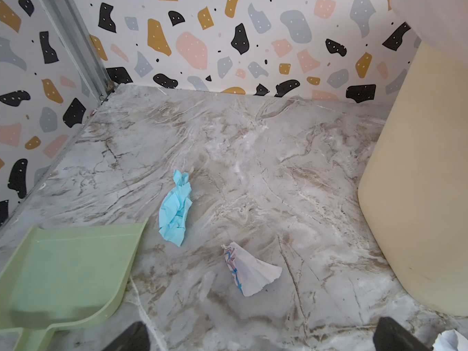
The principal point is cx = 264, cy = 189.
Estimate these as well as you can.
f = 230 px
Input: In cm, how far is the pale green dustpan from the fingertips along x, y and z, given camera axes x right, y down, z forward? Positive values mean it lies in that axis's positive direction from the fingertips.
Output: (-21.0, 2.9, 14.9)
